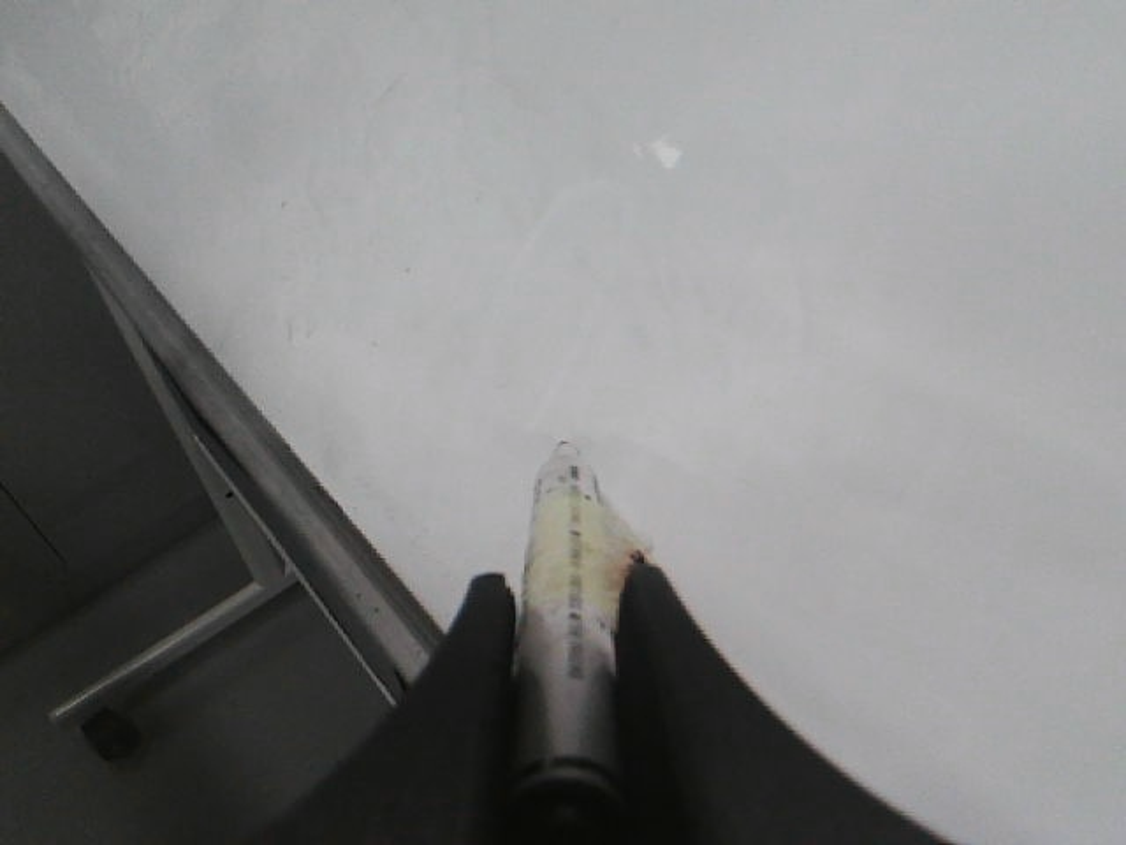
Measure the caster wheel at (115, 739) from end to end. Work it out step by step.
True span ≈ 7.2 cm
Edges: (96, 713), (128, 755)
Apparent span = √((128 − 96)² + (755 − 713)²) = 53 px
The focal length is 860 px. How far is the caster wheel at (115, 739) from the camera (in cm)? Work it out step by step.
Distance from the camera = focal length × true span ÷ apparent span = 860 × 7.2 ÷ 53 = 116.8 cm
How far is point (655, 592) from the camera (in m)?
0.104
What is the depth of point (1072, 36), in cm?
15.9
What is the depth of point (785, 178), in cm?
19.2
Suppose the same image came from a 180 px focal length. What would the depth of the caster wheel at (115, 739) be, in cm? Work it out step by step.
Distance from the camera = focal length × true span ÷ apparent span = 180 × 7.2 ÷ 53 = 24.5 cm
